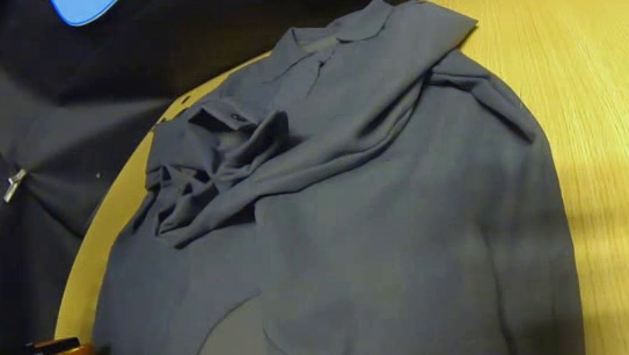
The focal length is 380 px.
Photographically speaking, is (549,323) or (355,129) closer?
(549,323)

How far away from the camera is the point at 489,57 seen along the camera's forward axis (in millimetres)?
317

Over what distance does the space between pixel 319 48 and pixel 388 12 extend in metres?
0.123

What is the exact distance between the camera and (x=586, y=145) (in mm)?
184

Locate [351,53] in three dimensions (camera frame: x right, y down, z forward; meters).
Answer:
(0.036, -0.188, 0.485)

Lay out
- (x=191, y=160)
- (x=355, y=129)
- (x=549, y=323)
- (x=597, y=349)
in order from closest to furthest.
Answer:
(x=597, y=349) < (x=549, y=323) < (x=355, y=129) < (x=191, y=160)

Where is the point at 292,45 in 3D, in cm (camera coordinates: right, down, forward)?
(-5.7, -24.7, 60.3)

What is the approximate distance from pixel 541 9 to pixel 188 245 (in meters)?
0.489

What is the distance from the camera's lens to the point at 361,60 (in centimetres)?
44.1

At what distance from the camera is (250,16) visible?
0.647 m

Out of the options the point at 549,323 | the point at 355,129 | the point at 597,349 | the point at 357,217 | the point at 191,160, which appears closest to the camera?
the point at 597,349

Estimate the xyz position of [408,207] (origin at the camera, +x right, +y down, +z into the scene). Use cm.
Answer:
(5.8, 2.1, 22.4)

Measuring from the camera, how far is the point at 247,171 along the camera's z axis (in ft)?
1.036

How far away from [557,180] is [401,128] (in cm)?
14.1

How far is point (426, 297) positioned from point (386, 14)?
511 millimetres

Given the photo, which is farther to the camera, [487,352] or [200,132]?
[200,132]

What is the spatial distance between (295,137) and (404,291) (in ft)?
0.724

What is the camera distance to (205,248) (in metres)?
0.323

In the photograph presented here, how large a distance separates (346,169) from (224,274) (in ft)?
0.437

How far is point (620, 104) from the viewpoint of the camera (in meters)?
0.192

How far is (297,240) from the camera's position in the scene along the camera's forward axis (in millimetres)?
255

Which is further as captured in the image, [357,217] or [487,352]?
[357,217]

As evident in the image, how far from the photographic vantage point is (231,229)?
31.7cm
